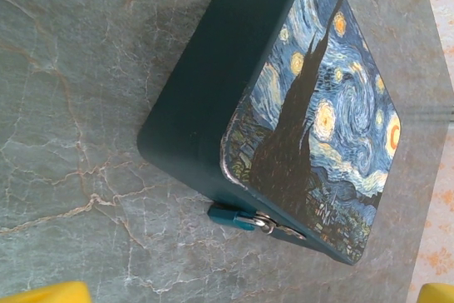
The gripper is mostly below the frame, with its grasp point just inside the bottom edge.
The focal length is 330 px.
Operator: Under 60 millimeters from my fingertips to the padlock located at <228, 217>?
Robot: no
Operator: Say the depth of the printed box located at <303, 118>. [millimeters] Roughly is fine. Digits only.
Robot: 169
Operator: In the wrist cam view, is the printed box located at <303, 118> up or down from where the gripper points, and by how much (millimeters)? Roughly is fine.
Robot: up 25
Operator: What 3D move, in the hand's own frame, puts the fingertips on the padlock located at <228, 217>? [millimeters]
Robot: left 17, down 47, forward 115
